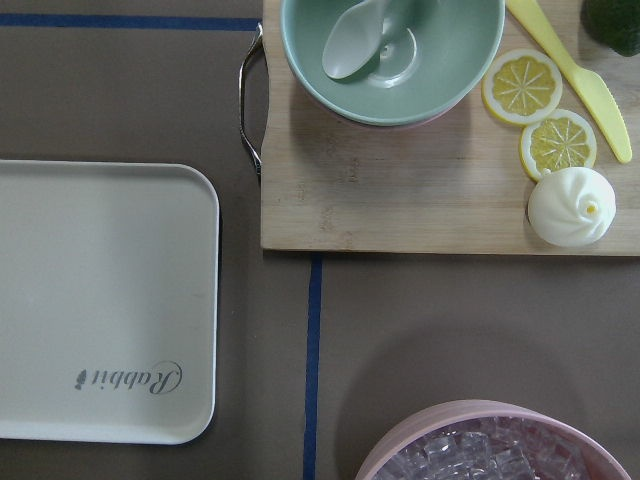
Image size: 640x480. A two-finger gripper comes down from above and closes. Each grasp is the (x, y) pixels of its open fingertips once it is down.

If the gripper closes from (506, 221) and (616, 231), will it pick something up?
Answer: Yes

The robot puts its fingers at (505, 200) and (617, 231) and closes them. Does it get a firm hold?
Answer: Yes

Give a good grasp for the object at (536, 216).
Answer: [[561, 156], [566, 260]]

